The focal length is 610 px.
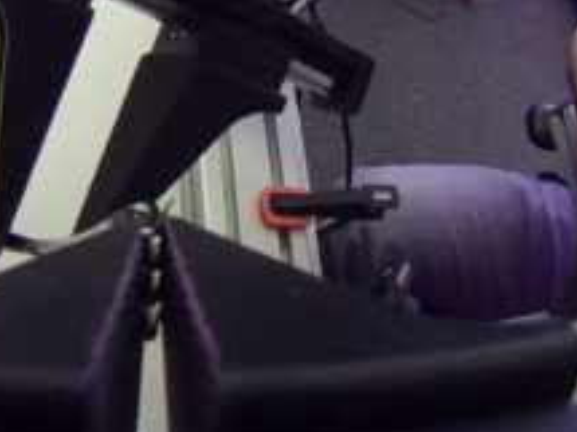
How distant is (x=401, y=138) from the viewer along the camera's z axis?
65.61 inches

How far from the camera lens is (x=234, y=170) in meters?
0.424

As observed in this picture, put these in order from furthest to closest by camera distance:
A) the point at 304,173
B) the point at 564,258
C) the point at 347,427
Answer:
the point at 564,258
the point at 304,173
the point at 347,427

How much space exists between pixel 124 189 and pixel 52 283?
0.331 feet

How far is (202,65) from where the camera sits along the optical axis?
0.157 m

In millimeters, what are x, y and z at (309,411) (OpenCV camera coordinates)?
(2, 15, 44)

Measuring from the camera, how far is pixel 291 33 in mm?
178

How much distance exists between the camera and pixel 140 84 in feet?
0.547

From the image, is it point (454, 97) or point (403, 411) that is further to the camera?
point (454, 97)

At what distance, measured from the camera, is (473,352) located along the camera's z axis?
47mm

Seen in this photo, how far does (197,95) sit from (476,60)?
79.66 inches

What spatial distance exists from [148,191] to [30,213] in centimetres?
24.3

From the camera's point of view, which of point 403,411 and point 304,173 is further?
point 304,173

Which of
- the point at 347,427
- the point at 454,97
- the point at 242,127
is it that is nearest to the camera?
the point at 347,427

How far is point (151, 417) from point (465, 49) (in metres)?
1.883

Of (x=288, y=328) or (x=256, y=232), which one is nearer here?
(x=288, y=328)

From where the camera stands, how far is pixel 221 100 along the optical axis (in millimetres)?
164

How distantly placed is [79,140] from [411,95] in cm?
146.7

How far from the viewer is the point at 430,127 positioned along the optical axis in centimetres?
175.0

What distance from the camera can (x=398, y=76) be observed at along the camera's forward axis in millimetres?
1747

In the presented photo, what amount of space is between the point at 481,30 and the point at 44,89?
218.5cm

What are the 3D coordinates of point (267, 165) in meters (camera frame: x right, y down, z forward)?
(-0.016, -0.037, 0.441)

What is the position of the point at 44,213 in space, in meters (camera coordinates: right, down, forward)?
(-0.160, 0.002, 0.381)
